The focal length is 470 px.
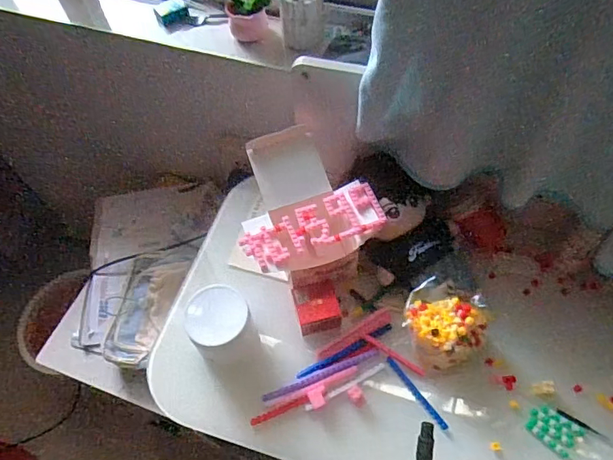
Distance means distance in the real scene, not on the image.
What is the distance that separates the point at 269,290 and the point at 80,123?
0.572 m

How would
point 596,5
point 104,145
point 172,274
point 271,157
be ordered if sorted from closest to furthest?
point 596,5, point 271,157, point 172,274, point 104,145

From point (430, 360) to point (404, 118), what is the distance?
294mm

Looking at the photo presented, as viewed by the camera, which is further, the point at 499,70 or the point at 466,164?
the point at 466,164

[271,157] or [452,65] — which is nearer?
[452,65]

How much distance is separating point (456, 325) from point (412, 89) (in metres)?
0.271

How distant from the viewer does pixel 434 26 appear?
0.481 m

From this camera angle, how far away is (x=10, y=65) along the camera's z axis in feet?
2.999

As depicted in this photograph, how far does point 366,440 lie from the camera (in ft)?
1.797

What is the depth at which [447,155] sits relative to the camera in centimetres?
55.7

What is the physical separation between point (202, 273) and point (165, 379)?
0.480ft

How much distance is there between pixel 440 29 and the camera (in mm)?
483

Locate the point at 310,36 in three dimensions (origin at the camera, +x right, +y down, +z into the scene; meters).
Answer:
(0.005, -0.262, 0.635)

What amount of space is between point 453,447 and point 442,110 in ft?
1.266

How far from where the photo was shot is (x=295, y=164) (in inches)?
24.14

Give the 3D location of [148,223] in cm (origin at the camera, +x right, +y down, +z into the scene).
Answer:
(-32.1, -1.3, 95.0)

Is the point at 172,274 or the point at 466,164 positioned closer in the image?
the point at 466,164

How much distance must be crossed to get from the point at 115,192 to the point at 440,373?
0.702 metres

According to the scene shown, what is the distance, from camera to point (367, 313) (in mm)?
611

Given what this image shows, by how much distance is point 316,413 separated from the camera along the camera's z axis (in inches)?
21.73

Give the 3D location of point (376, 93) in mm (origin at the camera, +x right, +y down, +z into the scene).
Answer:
(76, -149, 509)

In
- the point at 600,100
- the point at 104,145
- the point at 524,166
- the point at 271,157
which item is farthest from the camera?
the point at 104,145

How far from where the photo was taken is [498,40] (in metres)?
0.483
